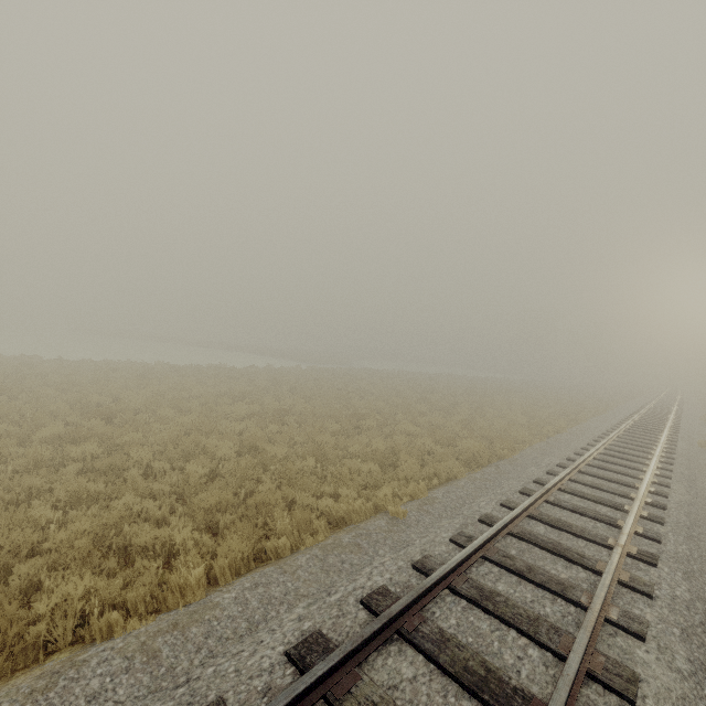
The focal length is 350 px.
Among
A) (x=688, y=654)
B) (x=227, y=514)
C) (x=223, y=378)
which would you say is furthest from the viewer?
(x=223, y=378)

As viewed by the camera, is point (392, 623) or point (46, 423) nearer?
point (392, 623)

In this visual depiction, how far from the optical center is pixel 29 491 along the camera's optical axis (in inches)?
265

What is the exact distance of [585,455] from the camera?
11.2m

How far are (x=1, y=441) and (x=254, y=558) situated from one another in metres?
7.06

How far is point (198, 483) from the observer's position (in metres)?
7.56

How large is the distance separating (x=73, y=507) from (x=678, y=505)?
13183mm

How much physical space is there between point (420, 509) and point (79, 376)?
63.4 ft

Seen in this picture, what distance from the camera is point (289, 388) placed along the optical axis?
20.5 meters

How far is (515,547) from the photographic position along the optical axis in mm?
5801

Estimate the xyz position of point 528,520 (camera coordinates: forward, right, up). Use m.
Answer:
(6.84, 3.41, -3.24)

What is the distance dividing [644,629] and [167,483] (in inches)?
327

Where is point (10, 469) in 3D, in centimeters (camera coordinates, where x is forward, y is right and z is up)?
(741, -719, -244)

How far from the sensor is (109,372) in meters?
20.0

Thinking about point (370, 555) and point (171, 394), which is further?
point (171, 394)

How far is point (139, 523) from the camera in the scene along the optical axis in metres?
6.59

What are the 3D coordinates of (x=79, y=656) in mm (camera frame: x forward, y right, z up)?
(3438, -2659, -2959)

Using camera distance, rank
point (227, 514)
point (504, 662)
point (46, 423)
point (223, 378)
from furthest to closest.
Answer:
point (223, 378), point (46, 423), point (227, 514), point (504, 662)

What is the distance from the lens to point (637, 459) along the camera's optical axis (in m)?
12.0

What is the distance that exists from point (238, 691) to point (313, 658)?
694mm

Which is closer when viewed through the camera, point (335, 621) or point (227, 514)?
point (335, 621)
